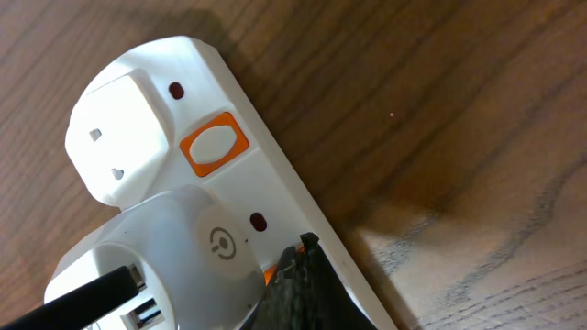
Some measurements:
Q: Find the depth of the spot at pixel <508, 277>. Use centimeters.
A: ~10.3 centimeters
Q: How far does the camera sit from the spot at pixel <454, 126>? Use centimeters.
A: ~10.3 centimeters
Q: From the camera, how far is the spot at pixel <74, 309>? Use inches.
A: ~2.5 inches
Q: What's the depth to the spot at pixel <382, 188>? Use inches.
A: ~4.5 inches
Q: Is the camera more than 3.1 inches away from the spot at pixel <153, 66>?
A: Yes
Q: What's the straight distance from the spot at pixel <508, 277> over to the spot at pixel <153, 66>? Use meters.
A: ~0.147 meters
